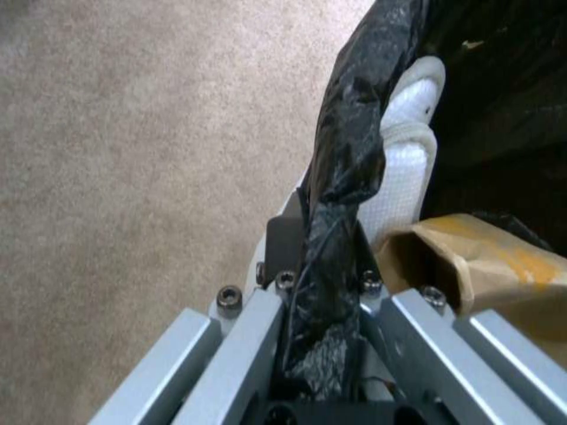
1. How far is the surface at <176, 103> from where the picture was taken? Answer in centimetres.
52.1cm
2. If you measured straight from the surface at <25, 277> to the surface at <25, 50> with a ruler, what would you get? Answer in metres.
0.306m
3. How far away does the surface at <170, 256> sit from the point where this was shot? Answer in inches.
16.4in
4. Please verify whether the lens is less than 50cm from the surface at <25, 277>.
yes
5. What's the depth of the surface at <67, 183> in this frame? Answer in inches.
16.2in
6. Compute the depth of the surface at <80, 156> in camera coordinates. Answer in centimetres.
43.3cm
